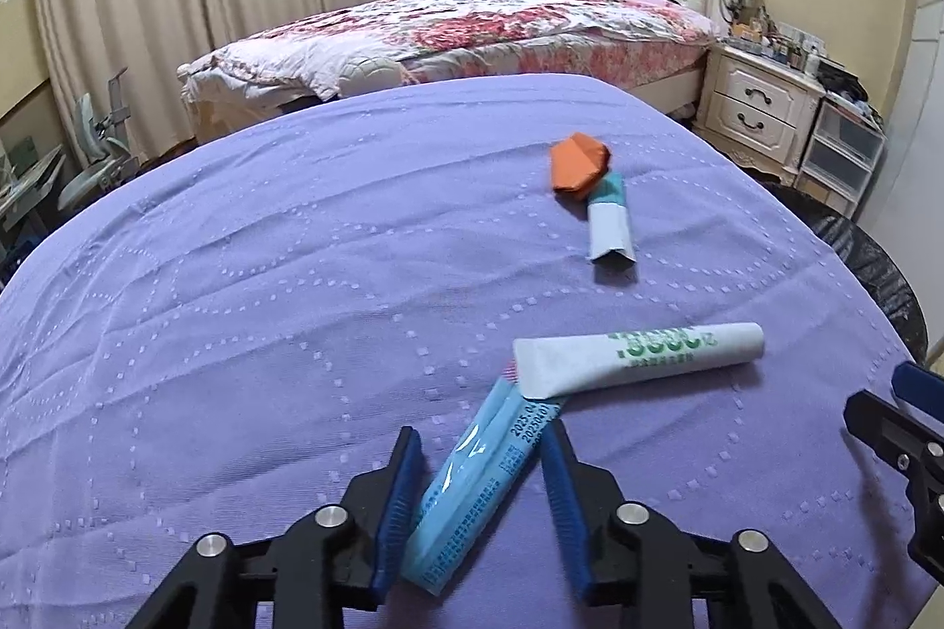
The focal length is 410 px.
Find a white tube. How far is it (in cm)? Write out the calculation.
Pixel: (558, 365)
Opposite edges: (637, 331), (641, 380)
Apparent span = √((641 - 637)² + (380 - 331)²) = 49 px
Actual span ≈ 1.6 cm
Depth = focal length · actual span / apparent span = 410 · 1.6 / 49 = 13.4 cm
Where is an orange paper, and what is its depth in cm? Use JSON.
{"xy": [580, 159], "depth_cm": 20.4}
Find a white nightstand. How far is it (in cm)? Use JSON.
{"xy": [755, 110], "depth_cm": 124.1}
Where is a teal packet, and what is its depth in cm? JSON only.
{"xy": [495, 446], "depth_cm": 11.6}
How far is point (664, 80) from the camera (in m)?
1.118
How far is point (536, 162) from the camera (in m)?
0.234
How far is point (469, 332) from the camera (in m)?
0.152
